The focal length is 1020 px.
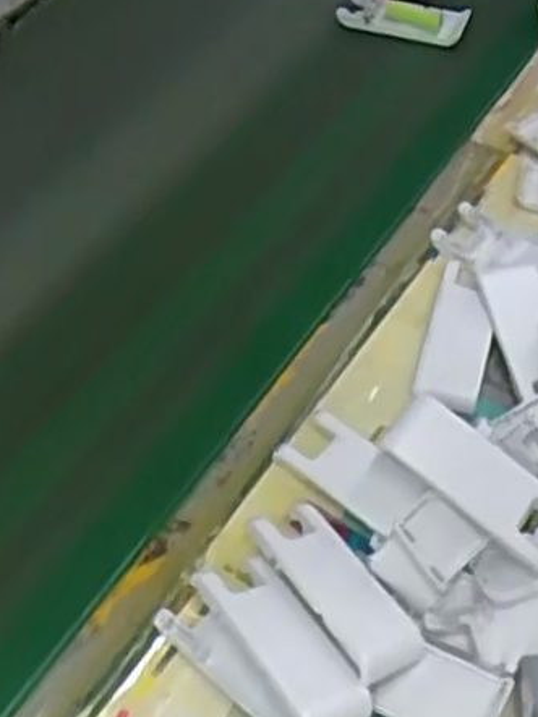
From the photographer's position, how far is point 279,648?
493 millimetres

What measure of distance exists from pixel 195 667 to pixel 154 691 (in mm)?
22

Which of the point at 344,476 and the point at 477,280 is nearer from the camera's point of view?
the point at 344,476

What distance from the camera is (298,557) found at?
0.518 metres

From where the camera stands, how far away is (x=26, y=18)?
0.854m

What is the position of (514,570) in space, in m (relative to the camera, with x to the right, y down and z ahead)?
(0.123, 0.105, 0.516)

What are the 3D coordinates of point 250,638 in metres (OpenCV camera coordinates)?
(-0.008, 0.131, 0.497)

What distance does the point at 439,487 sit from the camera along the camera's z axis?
1.709 ft

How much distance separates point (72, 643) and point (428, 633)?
7.17 inches

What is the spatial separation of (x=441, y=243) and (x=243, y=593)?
0.863 feet

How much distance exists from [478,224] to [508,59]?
8.61 inches

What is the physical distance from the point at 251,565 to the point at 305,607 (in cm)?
3.9

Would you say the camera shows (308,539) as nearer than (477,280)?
Yes

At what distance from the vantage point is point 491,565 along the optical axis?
517 mm

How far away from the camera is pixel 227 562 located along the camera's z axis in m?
0.547

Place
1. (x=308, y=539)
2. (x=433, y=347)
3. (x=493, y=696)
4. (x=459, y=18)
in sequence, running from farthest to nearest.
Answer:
(x=459, y=18) > (x=433, y=347) > (x=308, y=539) > (x=493, y=696)

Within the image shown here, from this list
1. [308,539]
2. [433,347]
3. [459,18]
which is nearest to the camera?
[308,539]

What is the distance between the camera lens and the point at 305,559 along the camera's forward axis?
51.9 cm

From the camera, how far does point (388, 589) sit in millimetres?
518

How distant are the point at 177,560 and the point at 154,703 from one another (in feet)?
0.248

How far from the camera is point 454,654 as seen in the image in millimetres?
511

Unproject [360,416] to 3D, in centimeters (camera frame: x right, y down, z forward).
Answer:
(5.4, 3.4, 60.1)

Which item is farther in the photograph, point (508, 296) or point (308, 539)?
point (508, 296)
